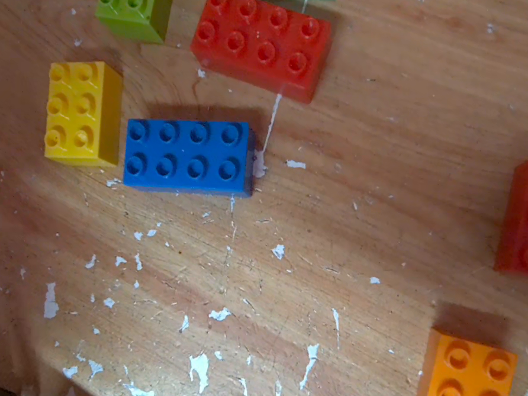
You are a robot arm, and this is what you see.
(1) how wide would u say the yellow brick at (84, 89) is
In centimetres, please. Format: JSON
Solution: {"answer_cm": 3.8}
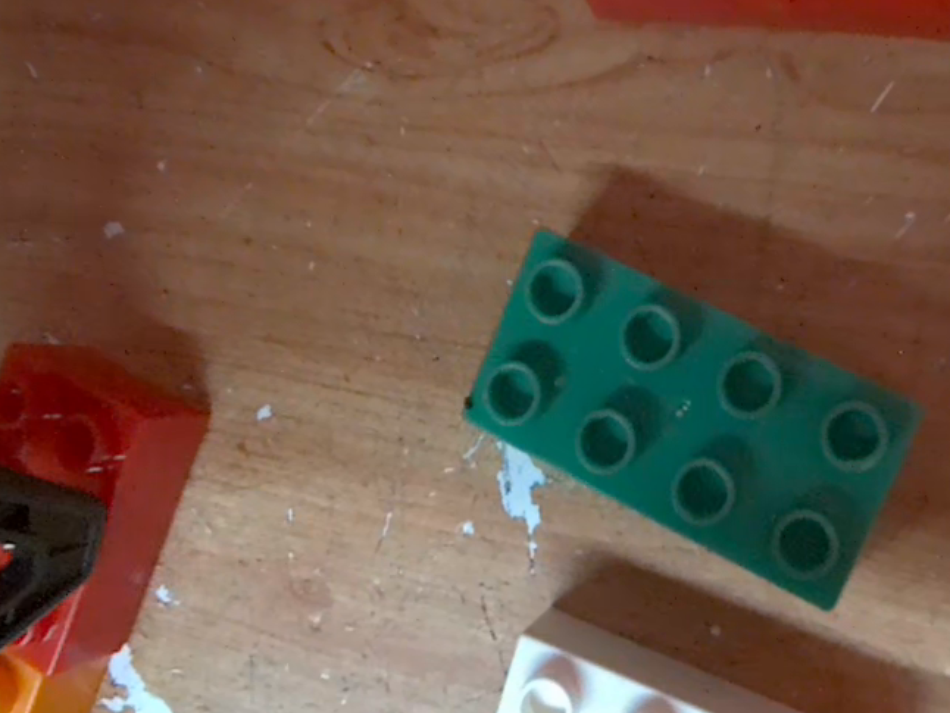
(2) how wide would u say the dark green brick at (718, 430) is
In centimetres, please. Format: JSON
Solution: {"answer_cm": 3.1}
